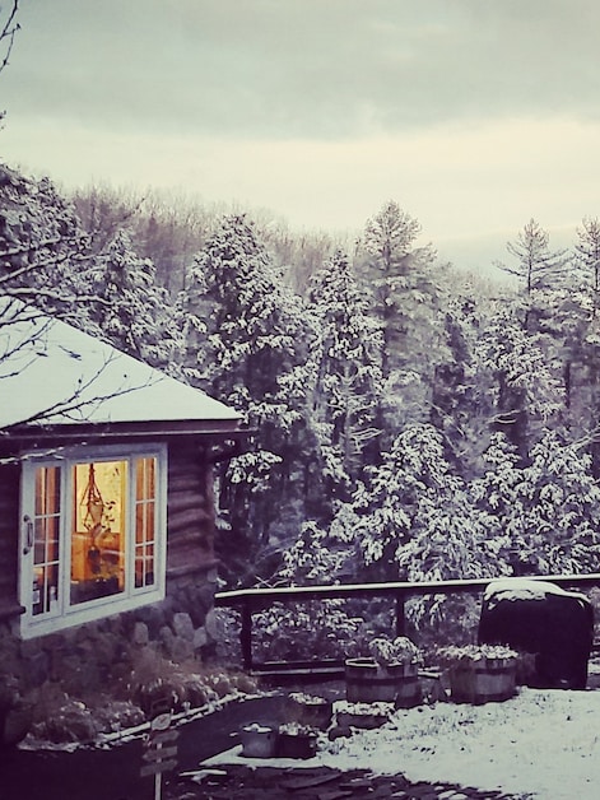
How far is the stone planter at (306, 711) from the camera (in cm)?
733.6
